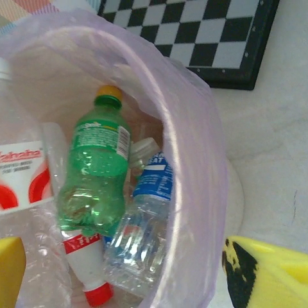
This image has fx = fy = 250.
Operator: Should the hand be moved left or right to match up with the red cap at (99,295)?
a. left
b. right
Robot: a
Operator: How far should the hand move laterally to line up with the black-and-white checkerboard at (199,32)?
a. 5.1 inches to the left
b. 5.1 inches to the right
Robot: b
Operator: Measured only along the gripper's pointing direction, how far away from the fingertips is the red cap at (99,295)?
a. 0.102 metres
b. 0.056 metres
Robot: a
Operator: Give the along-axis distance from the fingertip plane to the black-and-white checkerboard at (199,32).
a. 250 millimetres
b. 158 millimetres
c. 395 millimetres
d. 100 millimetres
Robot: c
